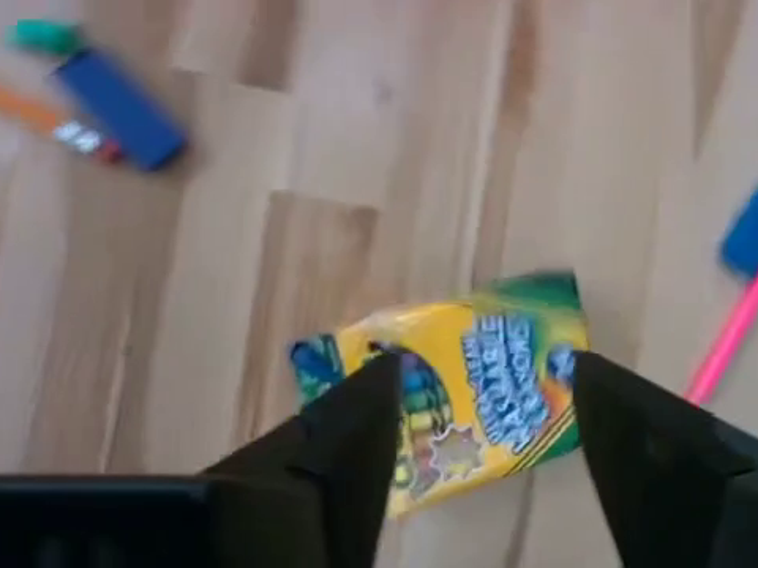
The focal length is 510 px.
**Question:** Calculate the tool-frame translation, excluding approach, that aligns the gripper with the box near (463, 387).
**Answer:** It's 0.5 centimetres to the left and 4.7 centimetres down in the gripper's frame.

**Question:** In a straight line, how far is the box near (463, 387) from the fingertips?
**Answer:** I estimate 8.7 centimetres.

